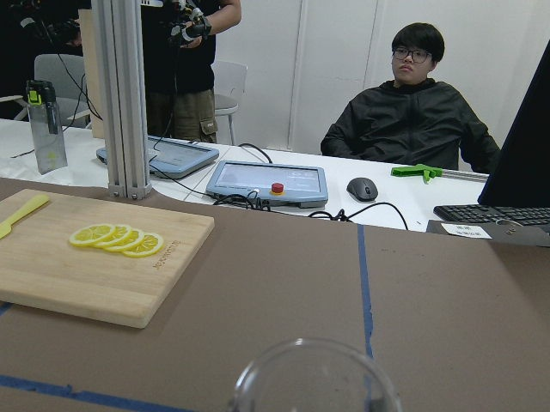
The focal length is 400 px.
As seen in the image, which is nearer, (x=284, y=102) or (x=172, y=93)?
(x=172, y=93)

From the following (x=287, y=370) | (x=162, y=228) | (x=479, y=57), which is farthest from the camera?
(x=479, y=57)

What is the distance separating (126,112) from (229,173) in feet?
1.480

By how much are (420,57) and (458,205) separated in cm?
85.4

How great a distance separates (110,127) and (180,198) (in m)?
0.343

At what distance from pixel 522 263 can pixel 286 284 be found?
1.214 ft

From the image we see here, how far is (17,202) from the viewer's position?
613 millimetres

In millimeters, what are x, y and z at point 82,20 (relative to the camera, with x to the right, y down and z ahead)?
(-588, -560, 1200)

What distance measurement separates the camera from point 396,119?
1609 millimetres

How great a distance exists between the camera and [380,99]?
5.481 feet

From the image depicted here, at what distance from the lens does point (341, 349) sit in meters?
0.414

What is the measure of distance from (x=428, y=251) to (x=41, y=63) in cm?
252.5

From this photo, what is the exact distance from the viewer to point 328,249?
59.4 centimetres

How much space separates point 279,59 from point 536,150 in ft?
6.554

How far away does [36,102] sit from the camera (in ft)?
3.064

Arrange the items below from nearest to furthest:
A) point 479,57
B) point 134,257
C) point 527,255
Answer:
point 134,257
point 527,255
point 479,57

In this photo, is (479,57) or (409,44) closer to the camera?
(409,44)

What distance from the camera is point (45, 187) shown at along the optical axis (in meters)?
0.708

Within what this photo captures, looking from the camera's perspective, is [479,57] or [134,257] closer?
[134,257]

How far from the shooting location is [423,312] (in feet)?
1.576

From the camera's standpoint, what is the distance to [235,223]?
64.4 centimetres

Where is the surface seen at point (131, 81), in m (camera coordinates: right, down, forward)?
(-0.219, -0.188, 0.602)

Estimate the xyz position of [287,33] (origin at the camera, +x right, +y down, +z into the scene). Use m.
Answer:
(0.068, -1.019, 2.368)
